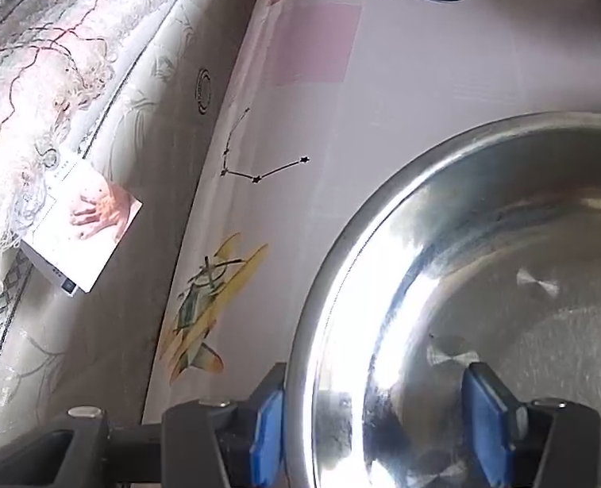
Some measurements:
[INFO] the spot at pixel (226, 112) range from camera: 36.3 cm.
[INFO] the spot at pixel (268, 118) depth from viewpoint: 32.2 cm.
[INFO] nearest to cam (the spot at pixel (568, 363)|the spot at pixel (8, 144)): The spot at pixel (568, 363).
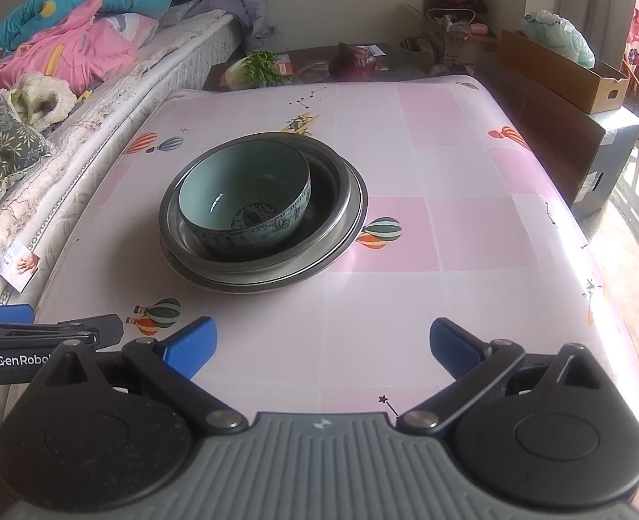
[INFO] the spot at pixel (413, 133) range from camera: 43.0 cm.
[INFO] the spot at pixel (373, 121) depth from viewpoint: 45.9 cm.
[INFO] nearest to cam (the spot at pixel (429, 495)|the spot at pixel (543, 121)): The spot at pixel (429, 495).
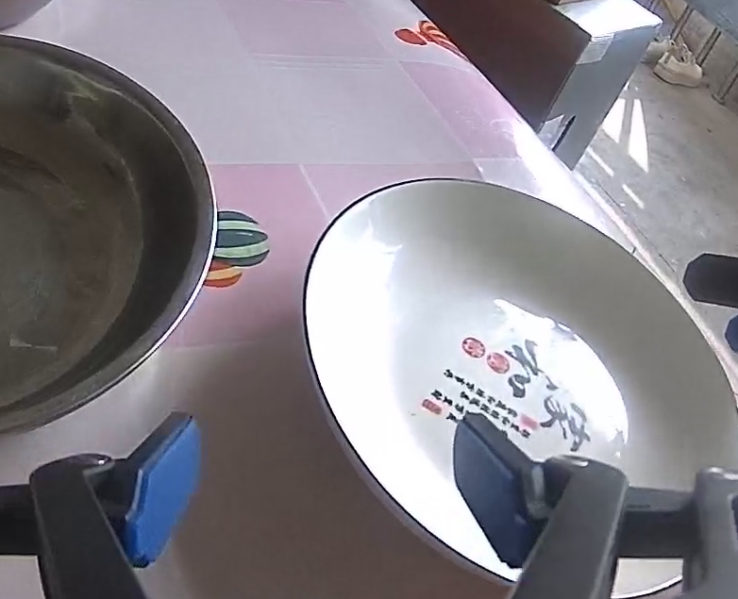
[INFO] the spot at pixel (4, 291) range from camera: 22.3 cm.
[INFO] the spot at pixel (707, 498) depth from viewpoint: 8.4 cm.
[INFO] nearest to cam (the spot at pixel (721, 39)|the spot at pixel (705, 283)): The spot at pixel (705, 283).
